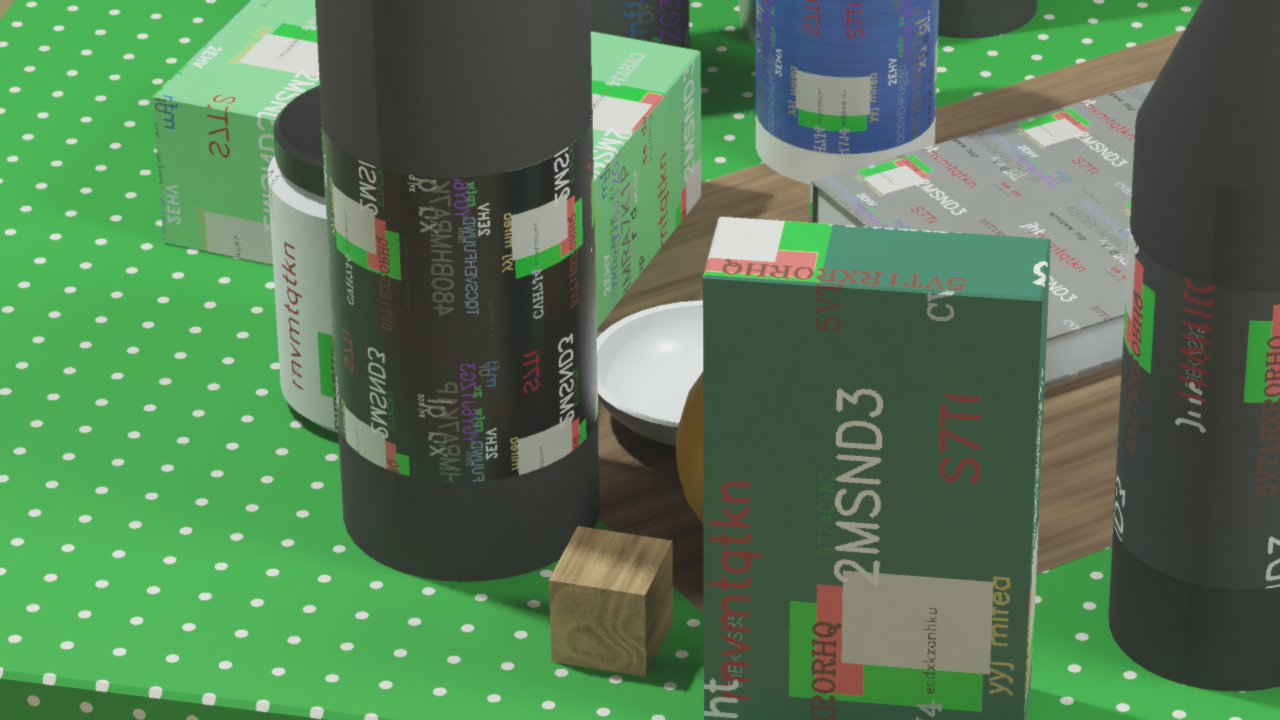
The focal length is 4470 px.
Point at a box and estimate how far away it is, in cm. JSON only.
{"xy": [871, 471], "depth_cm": 136.1}
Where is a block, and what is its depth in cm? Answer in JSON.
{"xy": [611, 601], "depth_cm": 143.4}
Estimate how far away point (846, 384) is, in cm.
134.6
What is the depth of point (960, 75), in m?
1.792
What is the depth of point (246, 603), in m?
1.484
